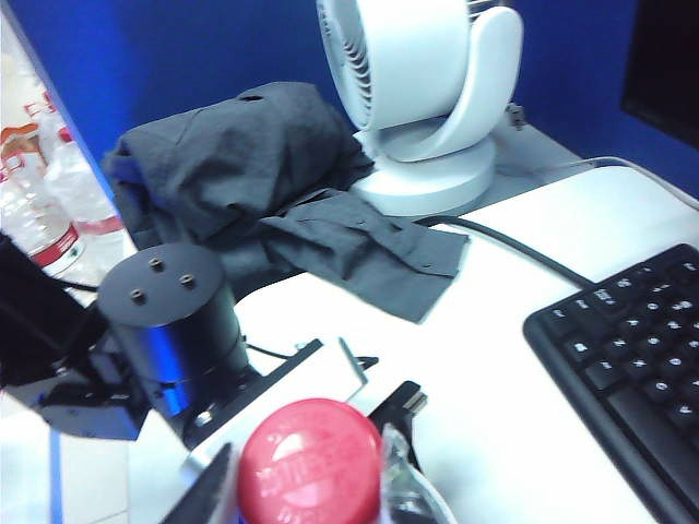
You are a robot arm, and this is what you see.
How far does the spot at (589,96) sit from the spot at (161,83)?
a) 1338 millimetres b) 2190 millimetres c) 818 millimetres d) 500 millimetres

d

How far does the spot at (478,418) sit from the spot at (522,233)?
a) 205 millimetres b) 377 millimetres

a

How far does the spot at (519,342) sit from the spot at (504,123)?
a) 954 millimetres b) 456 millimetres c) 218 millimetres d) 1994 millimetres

b

